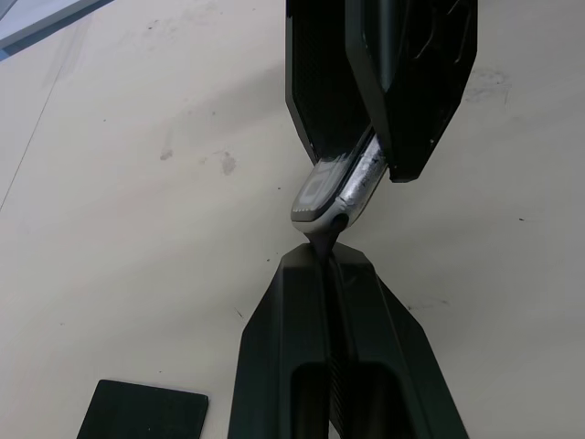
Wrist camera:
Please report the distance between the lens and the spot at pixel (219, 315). 6.1 inches
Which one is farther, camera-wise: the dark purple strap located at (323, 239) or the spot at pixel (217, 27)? The spot at pixel (217, 27)
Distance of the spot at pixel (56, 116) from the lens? 13.8 inches
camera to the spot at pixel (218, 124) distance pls 9.3 inches
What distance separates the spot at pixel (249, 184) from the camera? 7.7 inches
